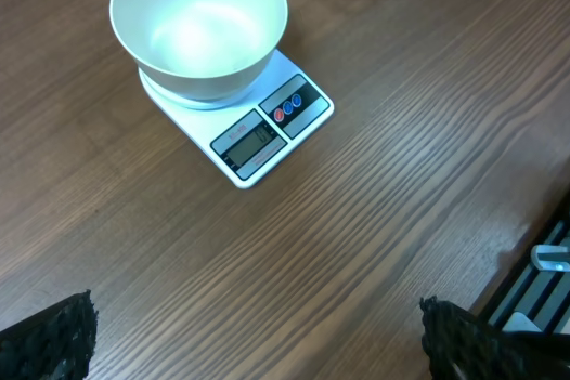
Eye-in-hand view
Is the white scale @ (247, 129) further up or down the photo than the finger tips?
Up
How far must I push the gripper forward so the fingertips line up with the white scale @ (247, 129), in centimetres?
30.3 centimetres
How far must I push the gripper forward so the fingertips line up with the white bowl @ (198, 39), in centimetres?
35.8 centimetres
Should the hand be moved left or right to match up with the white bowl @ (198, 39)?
Left
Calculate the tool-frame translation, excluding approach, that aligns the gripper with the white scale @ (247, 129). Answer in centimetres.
Left by 2.0 centimetres, down by 3.7 centimetres
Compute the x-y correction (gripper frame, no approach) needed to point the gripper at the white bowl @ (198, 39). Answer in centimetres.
Left by 7.6 centimetres, up by 5.1 centimetres
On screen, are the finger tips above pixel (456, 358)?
Yes
